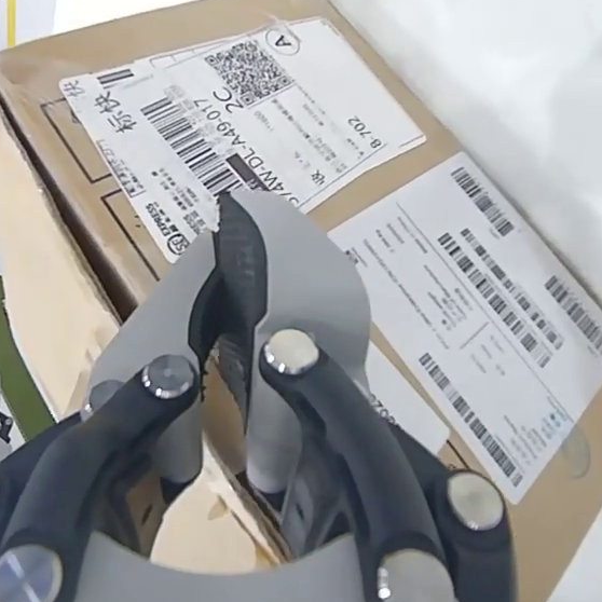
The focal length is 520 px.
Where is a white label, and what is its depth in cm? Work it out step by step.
Location: (504, 341)
Endpoints: (394, 193), (572, 426)
Apparent span = √((572 - 394)² + (426 - 193)²) = 293 px
True span ≈ 10.0 cm
Depth = focal length · true span / apparent span = 520 · 10.0 / 293 = 17.7 cm
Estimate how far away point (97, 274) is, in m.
0.16
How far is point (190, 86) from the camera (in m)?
0.18
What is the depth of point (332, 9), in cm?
23.3
